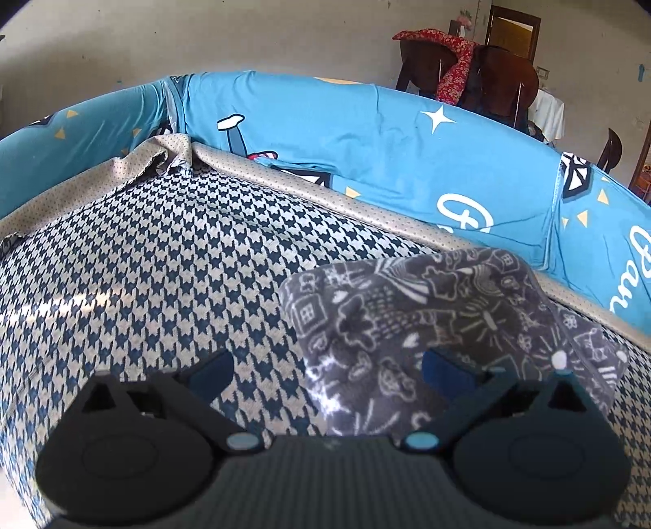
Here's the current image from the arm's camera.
How far from the houndstooth-covered sofa seat at pixel column 163, row 260 is the blue cartoon-print back cushions at pixel column 366, row 134 in centimetres?
Answer:
30.5
please estimate depth for pixel column 406, row 55
(in centimetres)
Answer:
127.3
How distant is pixel column 406, row 55 from pixel column 339, row 108 in centimetres?
Answer:
137.5
How far does pixel column 209, row 212 lie from the point of view of this shot in centimetres?
Answer:
36.0
Compared with pixel column 202, row 125, is pixel column 257, row 223 farther from the camera? True or false?
Answer:
False
Estimate the camera's range to the blue cartoon-print back cushions at pixel column 366, row 134. (in centimetres)
Answer:
38.0
Find the distance between the houndstooth-covered sofa seat at pixel column 163, row 260 and the camera. (in centimetres)
Answer:
30.0
does pixel column 89, row 358 sit closer to the lens than pixel column 454, row 84 does
True or false?
Answer:
True
